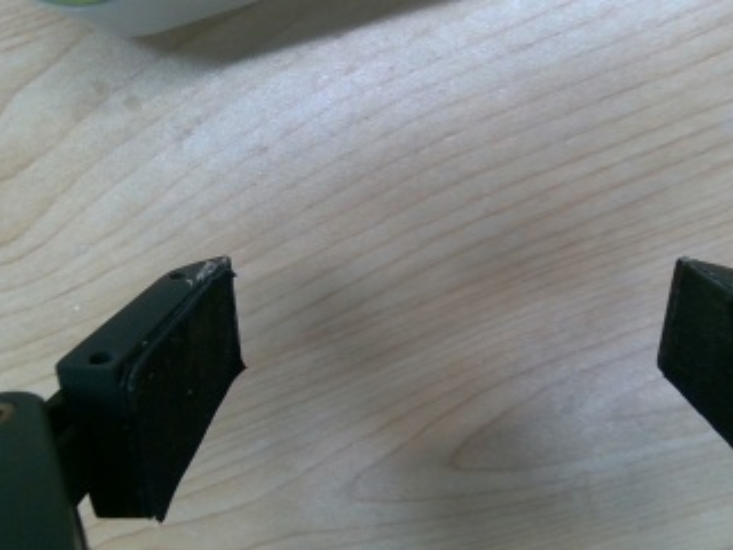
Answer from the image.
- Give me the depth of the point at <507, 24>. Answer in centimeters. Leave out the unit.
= 10.7
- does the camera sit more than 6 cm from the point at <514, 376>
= yep
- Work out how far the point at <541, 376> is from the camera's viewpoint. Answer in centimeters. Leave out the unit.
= 12.0
